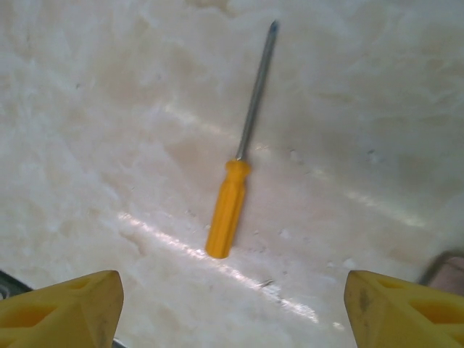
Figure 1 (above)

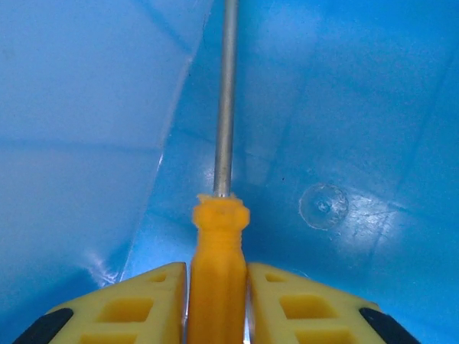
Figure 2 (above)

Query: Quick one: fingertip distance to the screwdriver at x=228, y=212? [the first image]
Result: 4.0 inches.
